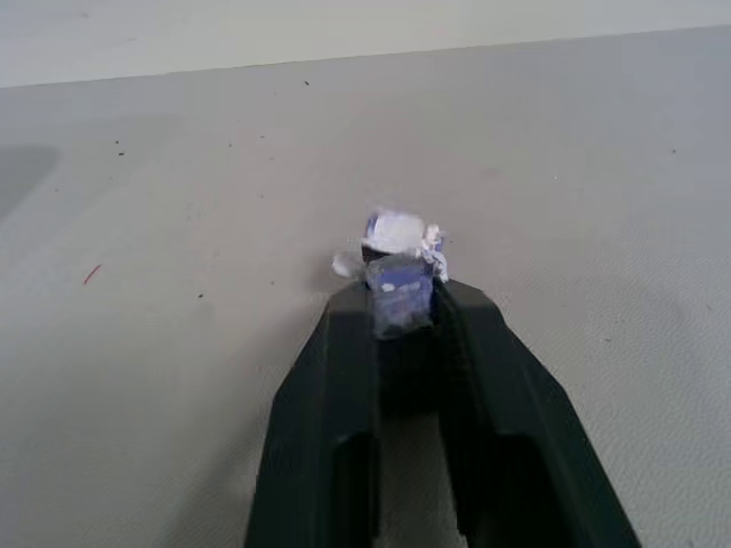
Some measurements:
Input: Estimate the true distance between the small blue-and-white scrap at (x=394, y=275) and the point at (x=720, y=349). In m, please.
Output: ~0.076 m
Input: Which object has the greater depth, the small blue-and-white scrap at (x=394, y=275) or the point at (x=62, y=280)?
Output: the point at (x=62, y=280)
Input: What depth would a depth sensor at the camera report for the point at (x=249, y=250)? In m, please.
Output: ~0.135 m
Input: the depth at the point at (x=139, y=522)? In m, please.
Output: ~0.082 m
